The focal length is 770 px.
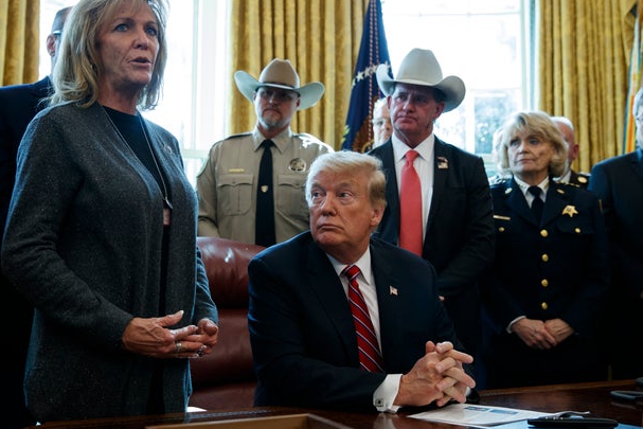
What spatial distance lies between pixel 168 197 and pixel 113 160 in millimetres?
174

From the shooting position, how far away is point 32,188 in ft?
5.60

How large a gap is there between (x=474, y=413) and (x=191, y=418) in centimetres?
64

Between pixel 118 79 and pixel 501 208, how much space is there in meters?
2.00

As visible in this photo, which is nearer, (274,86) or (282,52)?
(274,86)

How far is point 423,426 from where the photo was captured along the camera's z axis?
1.63m

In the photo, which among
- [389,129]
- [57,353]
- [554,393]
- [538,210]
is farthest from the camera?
[389,129]

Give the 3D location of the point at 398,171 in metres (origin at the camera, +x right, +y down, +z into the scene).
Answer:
(0.32, -0.18, 3.20)

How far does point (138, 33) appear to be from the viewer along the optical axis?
74.7 inches

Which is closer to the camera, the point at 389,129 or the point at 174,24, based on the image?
the point at 389,129

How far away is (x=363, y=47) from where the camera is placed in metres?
5.32

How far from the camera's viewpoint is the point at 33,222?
1683 millimetres

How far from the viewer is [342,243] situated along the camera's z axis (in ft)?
7.20

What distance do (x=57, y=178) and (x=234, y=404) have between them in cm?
119

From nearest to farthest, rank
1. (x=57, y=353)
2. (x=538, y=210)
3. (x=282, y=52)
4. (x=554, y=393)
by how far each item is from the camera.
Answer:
(x=57, y=353)
(x=554, y=393)
(x=538, y=210)
(x=282, y=52)

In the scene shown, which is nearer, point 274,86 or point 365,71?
point 274,86

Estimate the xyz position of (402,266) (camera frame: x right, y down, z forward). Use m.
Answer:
(0.24, 0.15, 2.28)

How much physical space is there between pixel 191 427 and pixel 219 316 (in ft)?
5.52

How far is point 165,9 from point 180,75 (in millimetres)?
3627

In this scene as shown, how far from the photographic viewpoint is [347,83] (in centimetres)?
550

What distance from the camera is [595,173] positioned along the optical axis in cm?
373

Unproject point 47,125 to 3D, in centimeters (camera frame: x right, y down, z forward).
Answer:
(-63, -20, 175)

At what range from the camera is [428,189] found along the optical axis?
3.15 m
